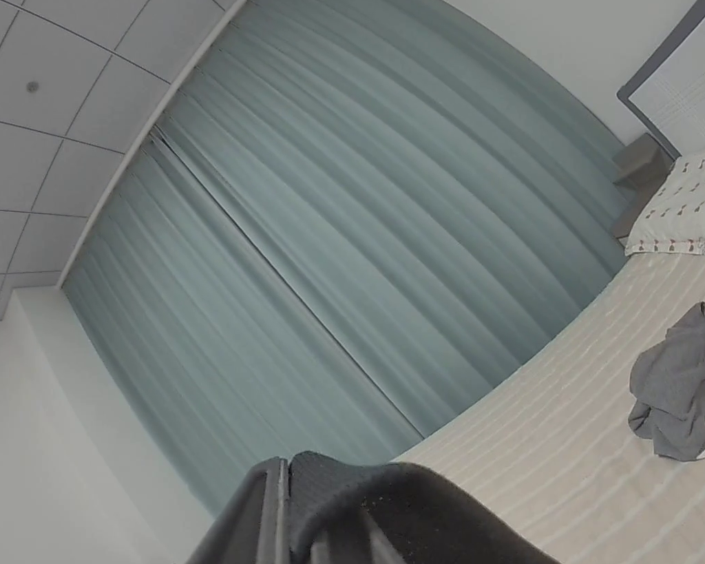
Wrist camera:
Estimate the true distance between the spot at (205, 330) and the spot at (75, 232).
A: 1.41 m B: 0.88 m
A
What's the difference between how far the spot at (70, 324) is and how far the spot at (286, 431) is from the camera?
A: 0.33 m B: 0.71 m
A
Say the depth of the spot at (204, 392).
A: 2.09 m B: 0.94 m C: 0.63 m D: 1.40 m
A
How much distance separates the camera from the spot at (504, 282)?
A: 5.61 m B: 3.03 m C: 1.64 m
C
Give the 3D distance separating the spot at (504, 282) and the spot at (17, 432).
A: 3.17 m B: 5.57 m
A
